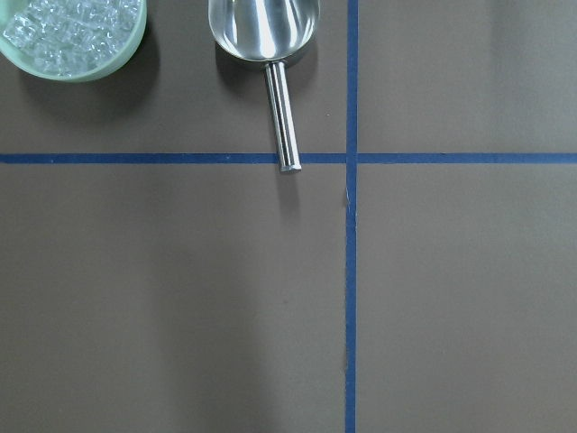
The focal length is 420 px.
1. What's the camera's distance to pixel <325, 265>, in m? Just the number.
0.398
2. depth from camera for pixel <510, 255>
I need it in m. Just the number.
0.397
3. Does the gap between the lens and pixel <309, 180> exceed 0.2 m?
Yes
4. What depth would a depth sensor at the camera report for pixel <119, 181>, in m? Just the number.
0.399
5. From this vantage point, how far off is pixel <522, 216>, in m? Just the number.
0.396
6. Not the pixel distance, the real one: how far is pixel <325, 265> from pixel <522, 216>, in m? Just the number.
0.193
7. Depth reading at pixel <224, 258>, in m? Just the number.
0.399
